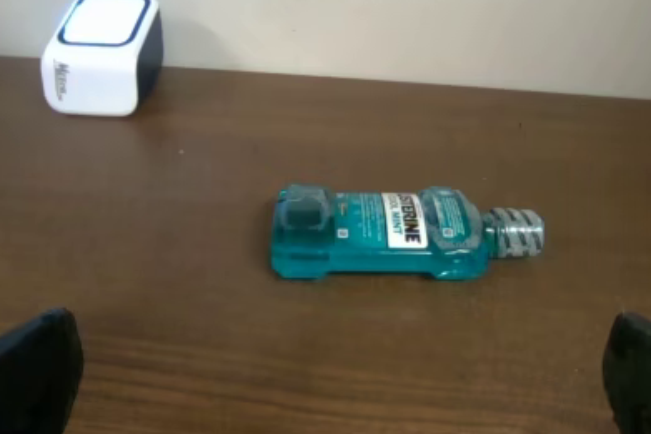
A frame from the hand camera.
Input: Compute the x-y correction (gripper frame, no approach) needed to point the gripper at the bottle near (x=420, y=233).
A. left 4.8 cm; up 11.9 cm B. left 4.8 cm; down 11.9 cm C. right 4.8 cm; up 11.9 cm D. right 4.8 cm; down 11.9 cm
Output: D.
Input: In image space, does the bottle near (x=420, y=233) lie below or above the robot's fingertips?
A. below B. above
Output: B.
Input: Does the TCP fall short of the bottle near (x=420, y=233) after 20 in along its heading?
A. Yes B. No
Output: B.
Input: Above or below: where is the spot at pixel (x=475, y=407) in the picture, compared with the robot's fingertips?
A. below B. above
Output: A.
